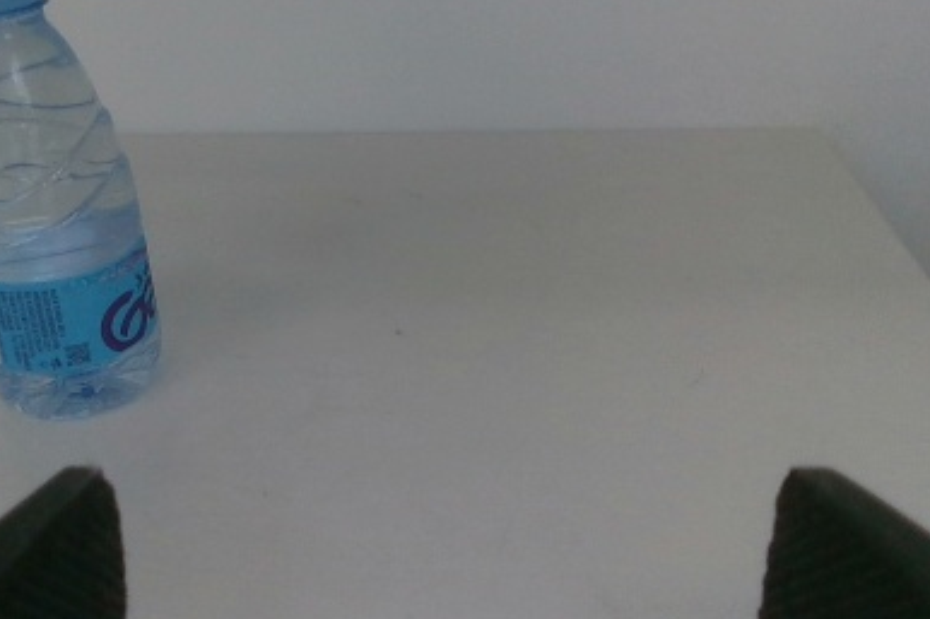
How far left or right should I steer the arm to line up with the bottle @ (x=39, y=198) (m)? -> 0.124 m to the left or so.
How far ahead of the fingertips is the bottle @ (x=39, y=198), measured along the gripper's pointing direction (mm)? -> It's 246 mm.
